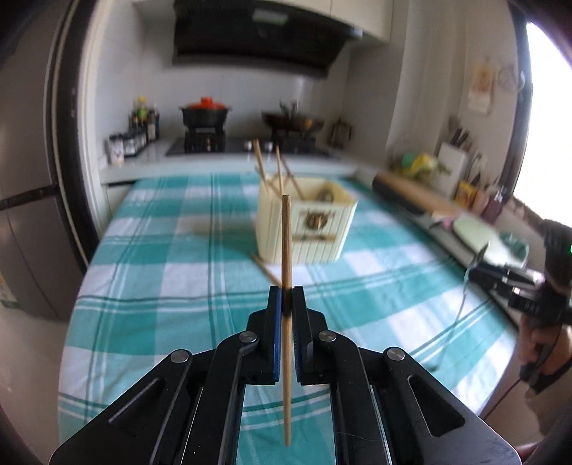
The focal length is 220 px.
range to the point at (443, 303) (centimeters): 36
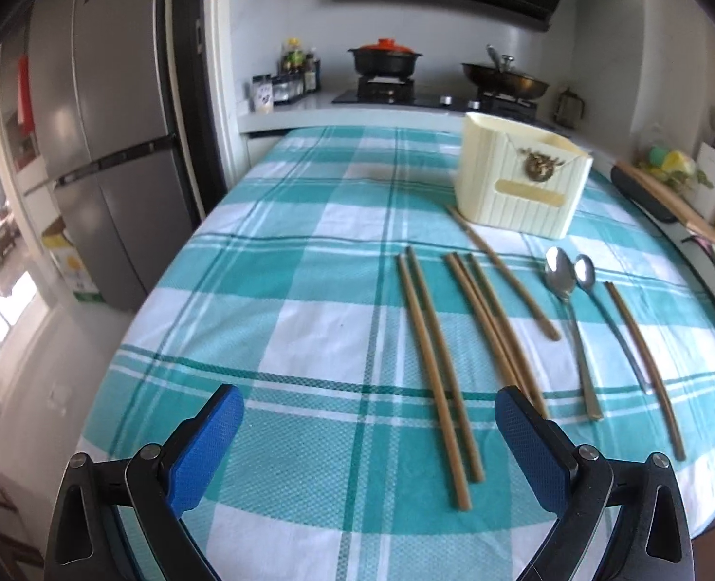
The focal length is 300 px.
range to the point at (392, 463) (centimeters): 16
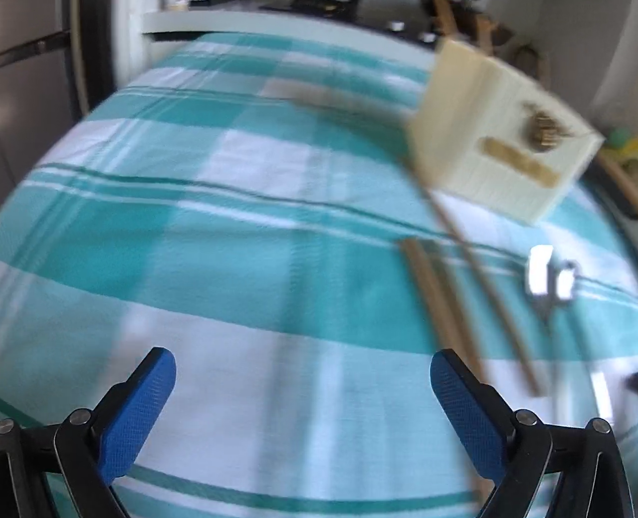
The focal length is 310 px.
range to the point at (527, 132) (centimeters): 20
